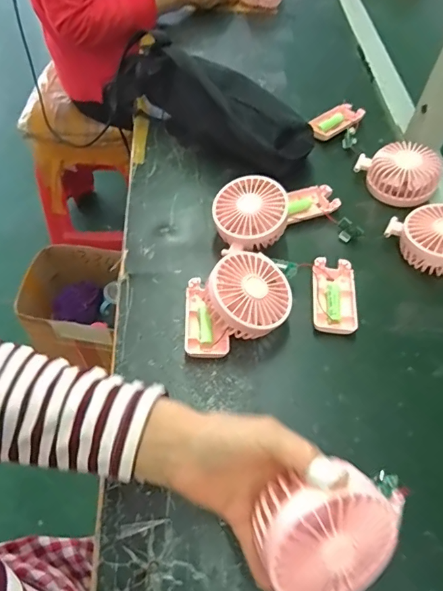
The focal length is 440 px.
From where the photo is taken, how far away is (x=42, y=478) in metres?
1.041

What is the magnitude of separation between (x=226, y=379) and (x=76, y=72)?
727 mm

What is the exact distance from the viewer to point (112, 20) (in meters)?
0.760

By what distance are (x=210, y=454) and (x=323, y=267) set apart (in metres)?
0.297

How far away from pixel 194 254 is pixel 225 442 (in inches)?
11.33

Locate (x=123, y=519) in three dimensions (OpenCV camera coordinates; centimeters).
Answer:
(-8.5, 19.4, 37.0)

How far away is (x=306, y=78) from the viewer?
2.527ft

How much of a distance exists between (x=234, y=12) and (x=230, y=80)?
1.282 feet

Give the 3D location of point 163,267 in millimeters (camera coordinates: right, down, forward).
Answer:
(-70, -33, 520)

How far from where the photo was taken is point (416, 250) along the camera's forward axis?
51.5 cm

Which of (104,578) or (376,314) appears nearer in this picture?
(104,578)

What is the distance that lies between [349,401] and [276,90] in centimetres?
54.3

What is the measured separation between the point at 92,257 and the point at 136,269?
585mm

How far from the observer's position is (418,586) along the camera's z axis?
1.154 feet

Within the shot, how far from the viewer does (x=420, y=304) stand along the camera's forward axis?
1.676ft

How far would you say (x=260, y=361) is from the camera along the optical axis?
1.525ft

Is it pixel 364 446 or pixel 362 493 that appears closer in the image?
pixel 362 493

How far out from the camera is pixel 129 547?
14.09 inches

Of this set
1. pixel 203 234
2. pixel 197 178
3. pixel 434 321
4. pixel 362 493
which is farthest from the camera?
pixel 197 178

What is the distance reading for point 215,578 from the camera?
34.9 cm

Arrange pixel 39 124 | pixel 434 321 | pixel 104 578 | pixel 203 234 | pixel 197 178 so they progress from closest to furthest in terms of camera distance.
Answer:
pixel 104 578 < pixel 434 321 < pixel 203 234 < pixel 197 178 < pixel 39 124

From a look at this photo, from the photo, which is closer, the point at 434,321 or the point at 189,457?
the point at 189,457

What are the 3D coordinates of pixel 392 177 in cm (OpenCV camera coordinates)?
(22.0, -15.2, 58.3)
